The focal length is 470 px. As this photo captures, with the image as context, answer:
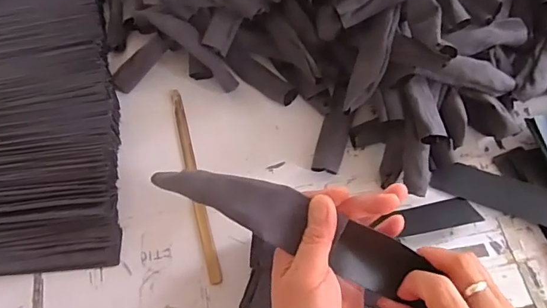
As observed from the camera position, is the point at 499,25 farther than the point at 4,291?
Yes

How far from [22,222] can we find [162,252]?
16.3 cm

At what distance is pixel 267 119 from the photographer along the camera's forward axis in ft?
2.04

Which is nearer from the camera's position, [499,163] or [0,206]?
[0,206]

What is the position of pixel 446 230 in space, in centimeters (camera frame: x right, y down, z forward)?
(20.3, 9.0, 55.1)

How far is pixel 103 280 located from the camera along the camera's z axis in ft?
1.72

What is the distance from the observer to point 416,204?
560 millimetres

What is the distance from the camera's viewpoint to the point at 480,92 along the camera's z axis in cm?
57.4

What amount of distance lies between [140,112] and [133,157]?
0.230ft

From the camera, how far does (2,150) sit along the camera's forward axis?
0.55 metres

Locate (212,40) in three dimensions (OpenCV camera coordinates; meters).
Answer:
(-0.080, -0.148, 0.610)

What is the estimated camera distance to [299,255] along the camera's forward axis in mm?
328

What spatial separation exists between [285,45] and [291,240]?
32.6cm

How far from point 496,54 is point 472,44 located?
8.3 cm

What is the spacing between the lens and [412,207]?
0.56 meters

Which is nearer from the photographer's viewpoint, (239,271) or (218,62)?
(239,271)

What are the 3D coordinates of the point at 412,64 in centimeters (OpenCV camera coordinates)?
(15.9, -10.3, 53.8)

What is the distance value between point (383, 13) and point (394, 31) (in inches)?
1.14

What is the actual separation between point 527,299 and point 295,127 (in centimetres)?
32.9

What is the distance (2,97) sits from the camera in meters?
0.60

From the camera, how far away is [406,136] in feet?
1.80
